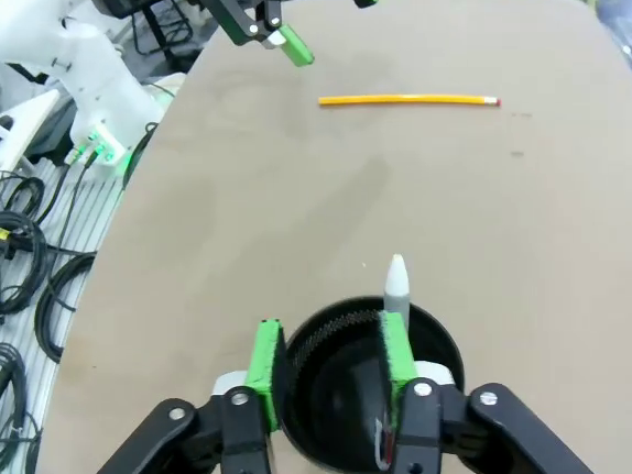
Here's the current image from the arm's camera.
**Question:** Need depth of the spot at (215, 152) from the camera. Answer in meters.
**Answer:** About 0.407 meters

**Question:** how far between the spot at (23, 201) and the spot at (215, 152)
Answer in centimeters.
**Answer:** About 61.7 centimeters

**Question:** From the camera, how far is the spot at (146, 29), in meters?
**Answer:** About 2.709 meters

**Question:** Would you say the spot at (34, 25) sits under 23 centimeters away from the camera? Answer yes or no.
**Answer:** No

